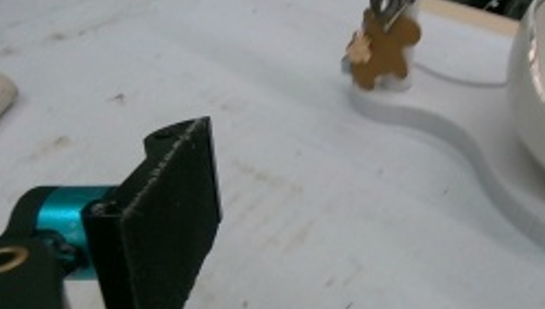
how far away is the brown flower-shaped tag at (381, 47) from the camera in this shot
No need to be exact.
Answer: 0.28 m
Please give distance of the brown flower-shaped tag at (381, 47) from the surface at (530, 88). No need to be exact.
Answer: 0.10 m
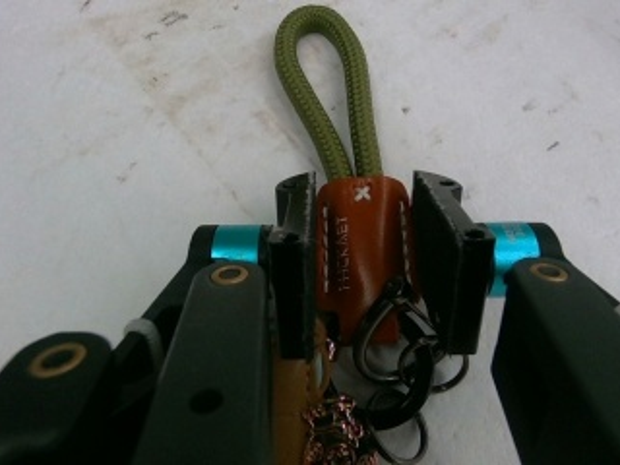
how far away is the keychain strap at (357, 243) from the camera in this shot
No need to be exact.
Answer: 0.09 m
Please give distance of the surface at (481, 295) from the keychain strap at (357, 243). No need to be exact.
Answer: 0.03 m
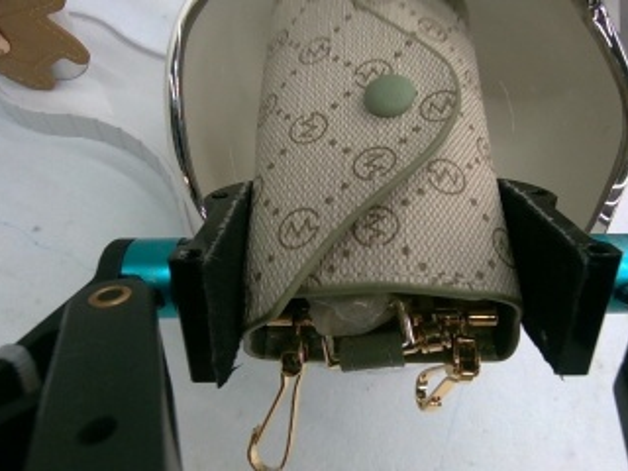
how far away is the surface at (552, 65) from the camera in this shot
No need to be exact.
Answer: 0.14 m
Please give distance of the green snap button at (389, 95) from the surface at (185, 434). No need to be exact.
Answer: 0.13 m
